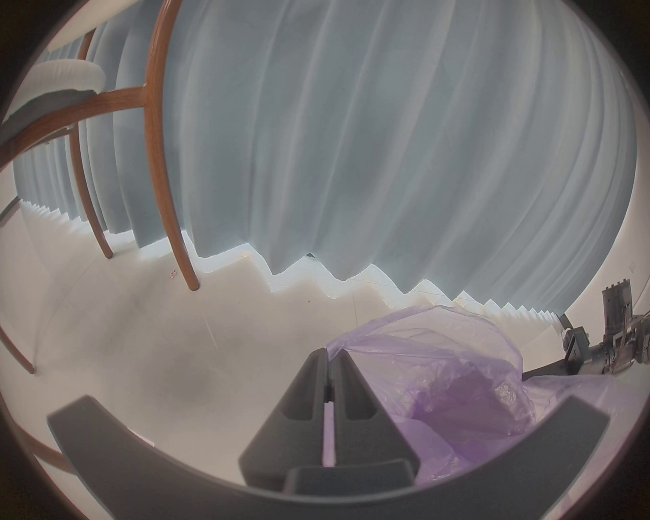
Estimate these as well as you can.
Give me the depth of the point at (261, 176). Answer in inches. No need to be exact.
13 inches

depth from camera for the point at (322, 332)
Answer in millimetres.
363 millimetres

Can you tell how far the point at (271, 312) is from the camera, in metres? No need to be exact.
0.36 metres

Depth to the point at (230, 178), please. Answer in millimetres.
330 millimetres

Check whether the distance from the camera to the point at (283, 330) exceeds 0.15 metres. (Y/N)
Y

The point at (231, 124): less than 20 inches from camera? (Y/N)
Y

